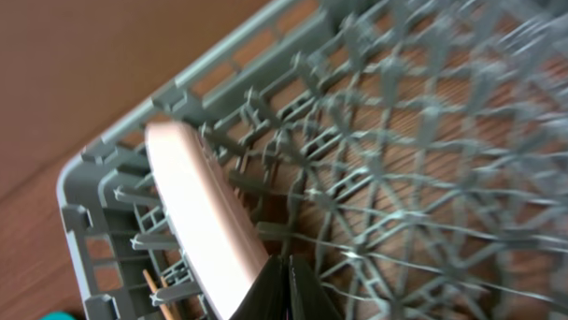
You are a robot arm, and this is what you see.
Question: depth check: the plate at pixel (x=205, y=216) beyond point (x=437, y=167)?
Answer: no

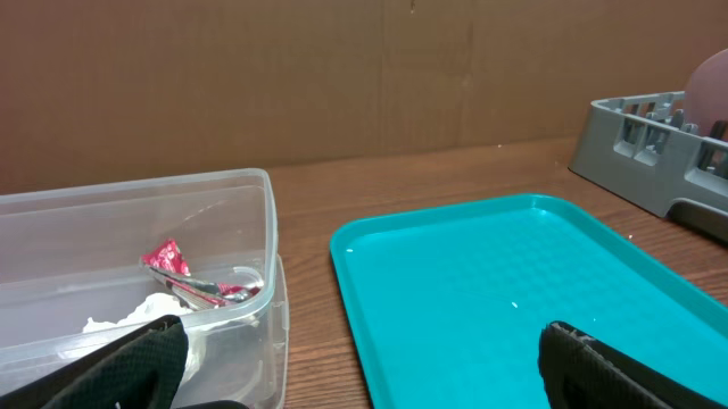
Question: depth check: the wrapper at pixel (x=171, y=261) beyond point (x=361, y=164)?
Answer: no

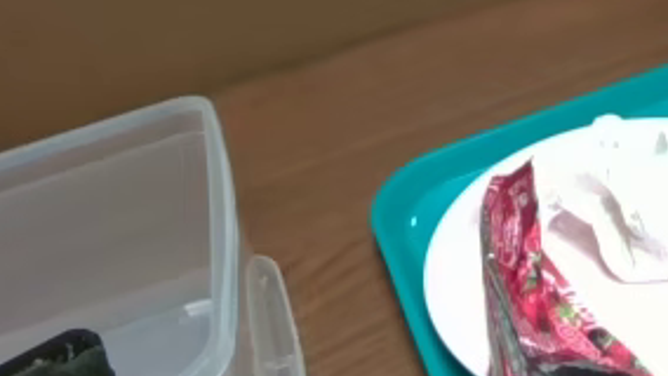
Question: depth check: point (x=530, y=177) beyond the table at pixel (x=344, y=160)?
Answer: no

